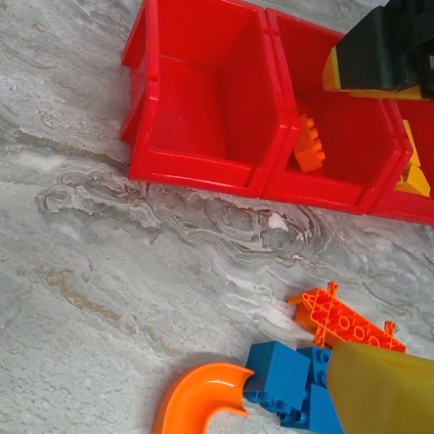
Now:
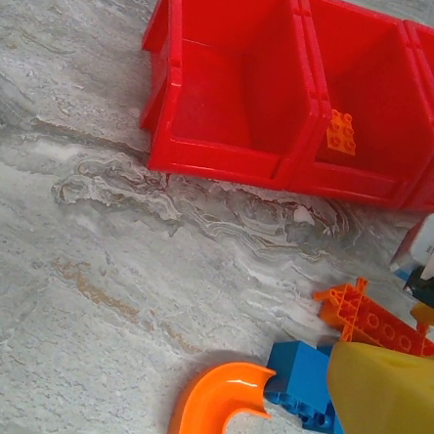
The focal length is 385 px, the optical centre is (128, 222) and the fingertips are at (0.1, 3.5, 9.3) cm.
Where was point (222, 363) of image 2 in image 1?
[202, 364]
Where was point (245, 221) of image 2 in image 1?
[223, 228]
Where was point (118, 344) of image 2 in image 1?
[102, 348]
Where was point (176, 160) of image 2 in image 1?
[155, 170]
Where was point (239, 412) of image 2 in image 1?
[220, 411]
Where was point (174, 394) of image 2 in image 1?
[157, 396]
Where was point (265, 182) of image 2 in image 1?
[240, 190]
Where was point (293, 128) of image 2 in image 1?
[265, 139]
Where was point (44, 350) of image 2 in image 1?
[29, 355]
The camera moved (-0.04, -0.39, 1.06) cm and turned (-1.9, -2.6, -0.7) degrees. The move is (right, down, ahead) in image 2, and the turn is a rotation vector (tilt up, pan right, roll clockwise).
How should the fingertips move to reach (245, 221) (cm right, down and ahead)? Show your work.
In image 1: (223, 228)
Lens distortion: small
Without the rotation = (223, 228) rotated by (1.9, 2.6, 0.7) degrees = (242, 217)
Parallax in y = 217 - 221 = -4 px, too small to triangulate
Depth ≈ 33.2 cm
Right of the camera = (x - centre x) × depth / focal length = (245 - 128) × 33.2 / 385 = 10.1 cm
Down from the camera = (y - centre y) × depth / focal length = (221 - 222) × 33.2 / 385 = -0.1 cm
From the fingertips = (right, down, depth) - fingertips = (10.1, -0.1, 33.2) - (0.1, 3.5, 9.3) = (10.0, -3.6, 23.9) cm
Between the fingers? no
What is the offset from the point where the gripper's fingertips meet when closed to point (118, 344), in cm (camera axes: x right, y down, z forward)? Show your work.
In image 1: (102, 348)
Lens distortion: small
Without the rotation = (102, 348) rotated by (1.9, 2.6, 0.7) degrees = (118, 334)
Parallax in y = 334 - 344 = -10 px
Pixels from centre = 334 - 222 = 112 px
Depth = (focal length × move down - pixels from centre × move ahead) / parallax = (385 × (-0.39) - 112 × 1.06) / (-10) = (-150.15 - 118.72) / (-10) = -268.87 / (-10) = 26.9 cm
Right of the camera = (x - centre x) × depth / focal length = (118 - 128) × 26.9 / 385 = -0.7 cm
Down from the camera = (y - centre y) × depth / focal length = (344 - 222) × 26.9 / 385 = 8.5 cm
From the fingertips = (right, down, depth) - fingertips = (-0.7, 8.5, 26.9) - (0.1, 3.5, 9.3) = (-0.8, 5.0, 17.6) cm
Between the fingers? no
